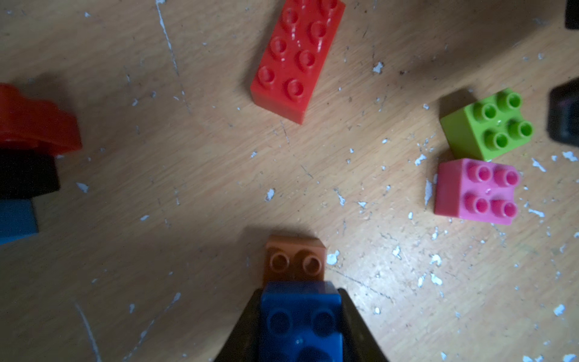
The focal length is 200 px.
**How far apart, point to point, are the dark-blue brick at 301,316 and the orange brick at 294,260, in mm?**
25 millimeters

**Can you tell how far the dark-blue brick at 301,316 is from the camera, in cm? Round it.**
7 centimeters

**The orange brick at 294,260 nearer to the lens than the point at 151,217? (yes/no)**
yes

